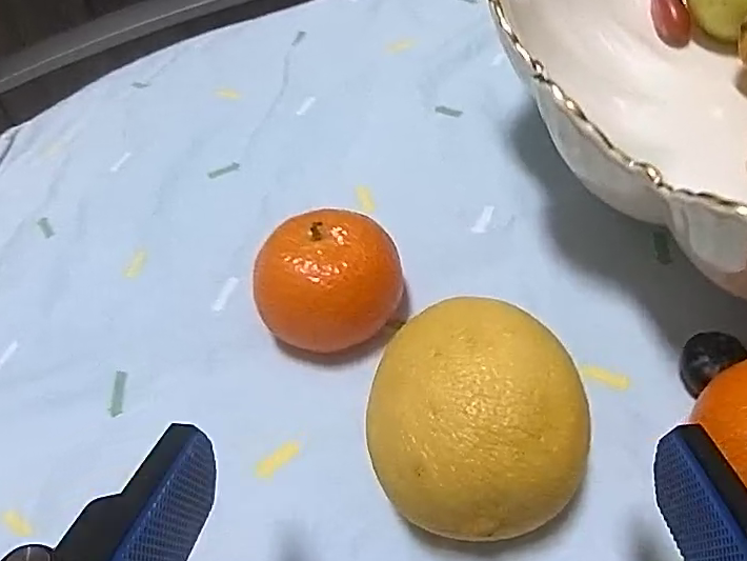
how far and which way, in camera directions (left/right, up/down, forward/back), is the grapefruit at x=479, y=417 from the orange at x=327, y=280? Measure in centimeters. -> right by 4.0, down by 2.7, back by 5.4
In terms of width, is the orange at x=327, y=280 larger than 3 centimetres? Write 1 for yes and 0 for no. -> 1
